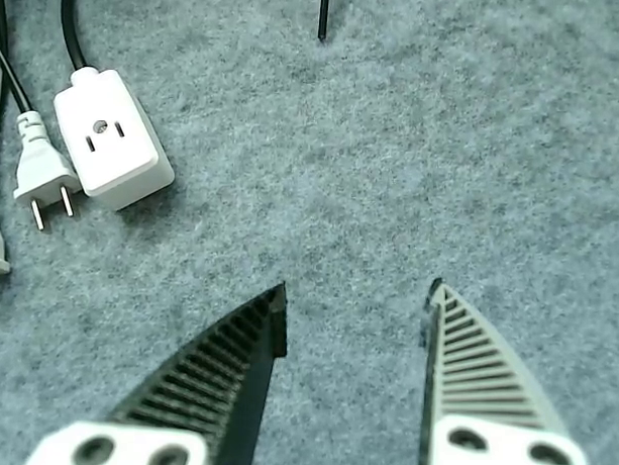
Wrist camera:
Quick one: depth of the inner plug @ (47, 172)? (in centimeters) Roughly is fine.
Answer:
18 centimeters
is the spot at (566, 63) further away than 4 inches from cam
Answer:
Yes
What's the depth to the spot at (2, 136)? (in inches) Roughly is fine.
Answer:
8 inches
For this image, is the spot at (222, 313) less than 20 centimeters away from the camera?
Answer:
Yes
